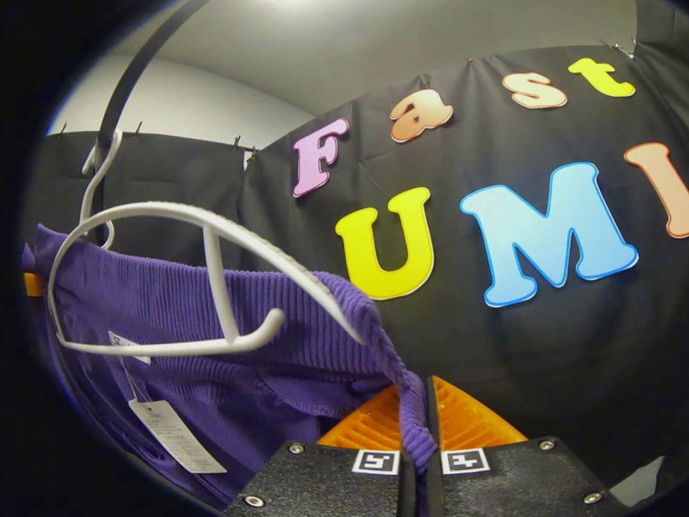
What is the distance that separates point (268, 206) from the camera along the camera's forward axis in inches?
41.84

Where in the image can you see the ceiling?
[402, 22]

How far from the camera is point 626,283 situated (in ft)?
0.939

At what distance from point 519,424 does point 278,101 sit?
3154 millimetres

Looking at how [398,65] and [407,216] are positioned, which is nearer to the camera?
[407,216]

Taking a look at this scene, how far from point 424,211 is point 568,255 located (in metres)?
0.367

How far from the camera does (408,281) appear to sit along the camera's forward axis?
62.3 cm

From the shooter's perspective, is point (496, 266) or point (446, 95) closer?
point (496, 266)

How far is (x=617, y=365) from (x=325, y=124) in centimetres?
126.1

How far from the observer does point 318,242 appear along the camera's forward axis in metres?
0.852

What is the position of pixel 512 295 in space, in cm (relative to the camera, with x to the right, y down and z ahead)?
(31.6, 8.5, 43.8)

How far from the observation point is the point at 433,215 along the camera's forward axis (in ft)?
2.015

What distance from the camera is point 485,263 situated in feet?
1.635

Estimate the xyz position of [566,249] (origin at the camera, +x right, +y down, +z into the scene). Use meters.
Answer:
(0.418, -0.018, 0.385)

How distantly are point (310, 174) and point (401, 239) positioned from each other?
49.2cm

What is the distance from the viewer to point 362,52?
5.638 feet

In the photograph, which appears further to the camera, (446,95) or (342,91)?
(342,91)

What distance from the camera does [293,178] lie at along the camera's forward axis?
1.007m
